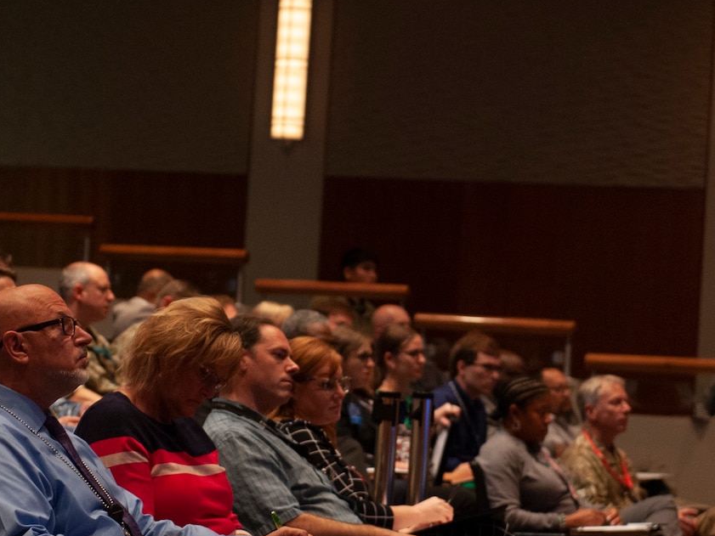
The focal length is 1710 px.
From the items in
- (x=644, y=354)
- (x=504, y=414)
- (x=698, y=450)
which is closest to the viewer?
(x=504, y=414)

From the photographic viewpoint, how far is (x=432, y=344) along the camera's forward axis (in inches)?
328

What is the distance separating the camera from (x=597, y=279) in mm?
10485

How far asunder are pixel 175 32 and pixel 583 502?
568cm

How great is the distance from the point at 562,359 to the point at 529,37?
113 inches

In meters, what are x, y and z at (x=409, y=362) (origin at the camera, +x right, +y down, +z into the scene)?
(0.20, 0.36, 6.49)

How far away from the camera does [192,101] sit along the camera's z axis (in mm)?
11011

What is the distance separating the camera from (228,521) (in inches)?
145

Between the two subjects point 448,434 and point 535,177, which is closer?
point 448,434

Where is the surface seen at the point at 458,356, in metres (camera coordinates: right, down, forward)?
(0.41, 0.36, 6.91)

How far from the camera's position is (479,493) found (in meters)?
5.07

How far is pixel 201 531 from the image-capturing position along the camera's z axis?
347 cm

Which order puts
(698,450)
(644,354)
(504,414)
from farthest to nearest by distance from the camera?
1. (644,354)
2. (698,450)
3. (504,414)

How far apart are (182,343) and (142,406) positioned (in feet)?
0.60

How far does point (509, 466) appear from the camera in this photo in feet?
19.2

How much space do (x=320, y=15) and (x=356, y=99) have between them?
1.92 ft

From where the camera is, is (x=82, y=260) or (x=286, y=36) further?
(x=286, y=36)

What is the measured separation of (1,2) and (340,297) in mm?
4061

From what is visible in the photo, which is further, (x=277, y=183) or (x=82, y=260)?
(x=277, y=183)

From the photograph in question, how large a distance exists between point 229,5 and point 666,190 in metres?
3.02

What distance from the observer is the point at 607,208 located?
10501 mm

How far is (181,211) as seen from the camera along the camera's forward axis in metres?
11.0

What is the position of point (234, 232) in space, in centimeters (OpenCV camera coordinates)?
(-79, -23, 1092)
